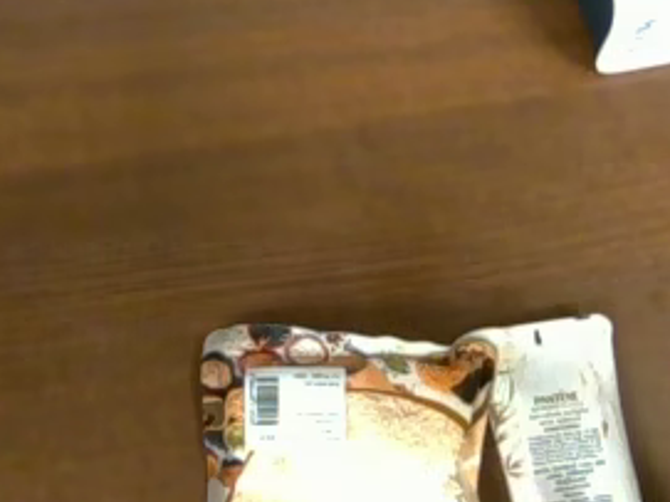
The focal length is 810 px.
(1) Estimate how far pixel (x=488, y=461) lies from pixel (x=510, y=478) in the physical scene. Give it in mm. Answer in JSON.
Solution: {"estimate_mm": 13}
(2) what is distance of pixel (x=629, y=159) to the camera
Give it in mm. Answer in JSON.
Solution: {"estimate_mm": 459}
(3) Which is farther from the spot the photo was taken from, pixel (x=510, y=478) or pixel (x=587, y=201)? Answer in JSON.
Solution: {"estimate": "pixel (x=587, y=201)"}
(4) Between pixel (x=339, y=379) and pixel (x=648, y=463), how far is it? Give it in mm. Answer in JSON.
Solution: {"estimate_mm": 170}
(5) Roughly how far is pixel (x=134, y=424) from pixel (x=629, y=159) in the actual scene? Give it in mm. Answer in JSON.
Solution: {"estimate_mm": 309}
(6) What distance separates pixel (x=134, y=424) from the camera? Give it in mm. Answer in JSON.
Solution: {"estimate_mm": 410}
